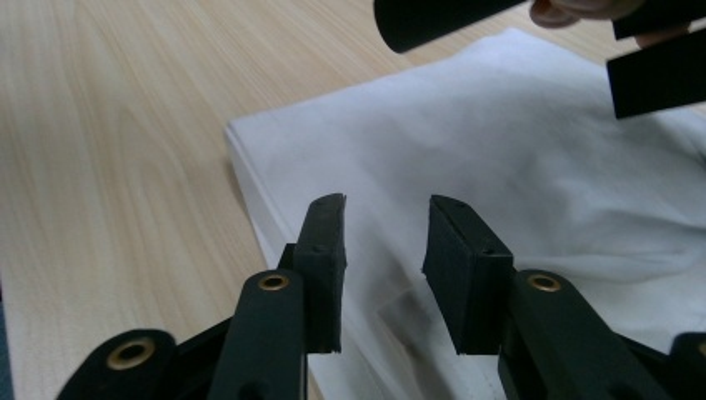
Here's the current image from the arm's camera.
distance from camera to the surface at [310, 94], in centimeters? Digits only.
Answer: 21.8
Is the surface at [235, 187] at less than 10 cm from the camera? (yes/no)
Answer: no
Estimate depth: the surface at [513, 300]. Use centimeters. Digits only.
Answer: 6.8
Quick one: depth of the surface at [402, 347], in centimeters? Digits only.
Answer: 12.4
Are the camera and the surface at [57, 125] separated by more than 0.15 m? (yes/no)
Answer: yes
